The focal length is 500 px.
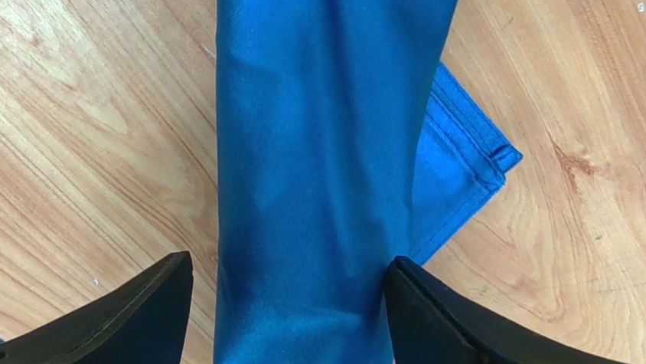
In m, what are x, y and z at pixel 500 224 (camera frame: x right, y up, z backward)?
(0.070, -0.017, -0.200)

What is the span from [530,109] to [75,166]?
0.161m

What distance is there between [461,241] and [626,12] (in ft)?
0.332

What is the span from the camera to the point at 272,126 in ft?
0.440

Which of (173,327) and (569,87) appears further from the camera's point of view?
(569,87)

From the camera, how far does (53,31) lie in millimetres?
141

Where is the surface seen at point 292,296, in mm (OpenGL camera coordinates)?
(-9, -33, -139)

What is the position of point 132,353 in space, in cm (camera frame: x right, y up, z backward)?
(-3.8, -3.4, -9.3)

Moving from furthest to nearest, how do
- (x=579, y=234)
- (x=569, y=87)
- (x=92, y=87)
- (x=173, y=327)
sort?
(x=579, y=234) > (x=569, y=87) > (x=92, y=87) > (x=173, y=327)

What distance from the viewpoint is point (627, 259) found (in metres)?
0.223

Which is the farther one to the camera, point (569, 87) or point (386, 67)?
point (569, 87)

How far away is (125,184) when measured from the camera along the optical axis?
157mm

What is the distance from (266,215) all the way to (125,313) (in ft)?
0.168

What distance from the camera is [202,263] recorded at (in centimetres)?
17.2

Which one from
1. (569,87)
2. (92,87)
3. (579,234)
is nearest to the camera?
(92,87)

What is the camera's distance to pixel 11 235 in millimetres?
152

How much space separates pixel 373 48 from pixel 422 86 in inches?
0.88

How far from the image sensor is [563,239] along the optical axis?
211 millimetres

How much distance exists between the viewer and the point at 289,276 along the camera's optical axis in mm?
139

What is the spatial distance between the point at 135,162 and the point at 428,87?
9.5 centimetres

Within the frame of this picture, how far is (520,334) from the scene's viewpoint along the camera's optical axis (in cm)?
8.8

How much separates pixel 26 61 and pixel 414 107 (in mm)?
116
